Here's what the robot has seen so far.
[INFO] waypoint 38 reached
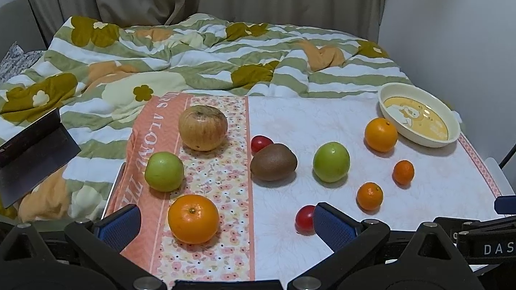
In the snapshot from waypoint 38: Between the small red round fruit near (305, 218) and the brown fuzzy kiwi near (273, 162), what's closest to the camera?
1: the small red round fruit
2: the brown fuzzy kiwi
1
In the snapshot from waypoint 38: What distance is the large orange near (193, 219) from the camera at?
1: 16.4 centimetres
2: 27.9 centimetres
2
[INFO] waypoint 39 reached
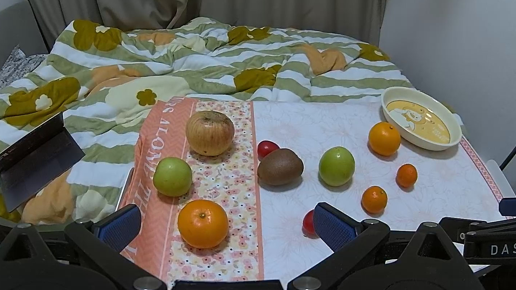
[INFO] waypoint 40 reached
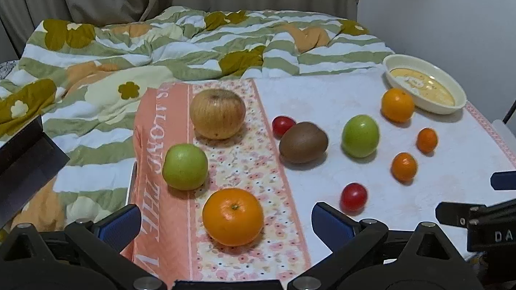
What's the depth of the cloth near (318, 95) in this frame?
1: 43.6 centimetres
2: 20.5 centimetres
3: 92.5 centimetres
1
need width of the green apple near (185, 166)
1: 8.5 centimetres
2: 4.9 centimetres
2
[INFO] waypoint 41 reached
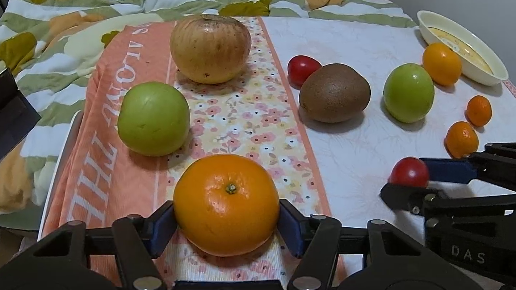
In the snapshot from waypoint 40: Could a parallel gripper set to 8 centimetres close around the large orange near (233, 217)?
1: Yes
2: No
1
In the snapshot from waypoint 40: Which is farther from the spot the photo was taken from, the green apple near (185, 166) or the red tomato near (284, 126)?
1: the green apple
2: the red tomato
2
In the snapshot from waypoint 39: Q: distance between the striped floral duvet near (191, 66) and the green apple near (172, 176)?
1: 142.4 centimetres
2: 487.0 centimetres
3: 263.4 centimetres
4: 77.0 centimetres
4
